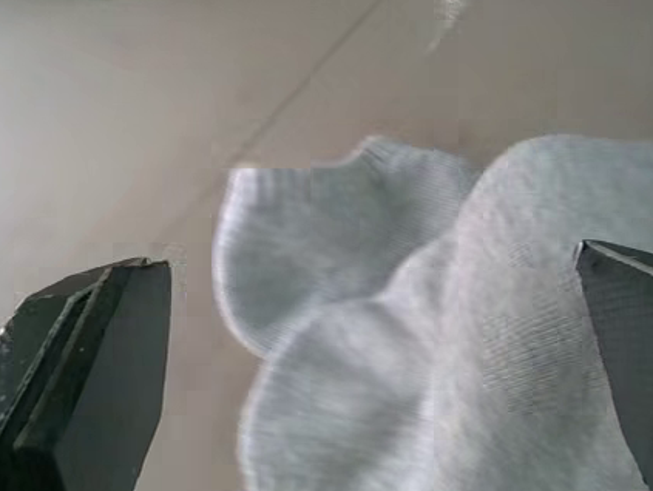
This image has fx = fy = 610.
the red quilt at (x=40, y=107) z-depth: no red quilt in this image
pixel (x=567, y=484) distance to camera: 11.0 cm
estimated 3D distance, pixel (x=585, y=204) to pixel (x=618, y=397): 4.5 cm
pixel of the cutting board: cutting board not visible
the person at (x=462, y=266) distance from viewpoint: not found
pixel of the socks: (x=466, y=368)
